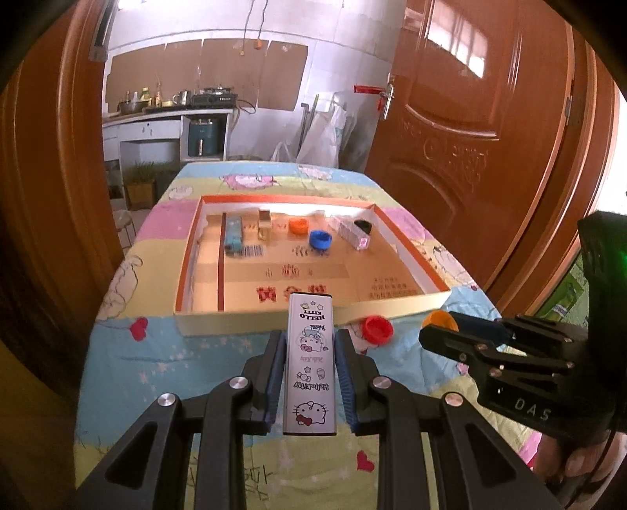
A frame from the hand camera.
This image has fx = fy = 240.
sensor-to-Hello Kitty box at <310, 365> distance (cm) = 11.0
point-to-point distance the spot at pixel <268, 121>–the Hello Kitty box at <310, 365> (cm) = 211.6
the spot at pixel <279, 465> farther than the spot at pixel <303, 383> by (cm) = 2.3
foreground pick, the spot at pixel <364, 447> vs the spot at pixel <455, 263> = spot at pixel <364, 447>
depth of the spot at pixel <268, 121> (cm) = 171.7
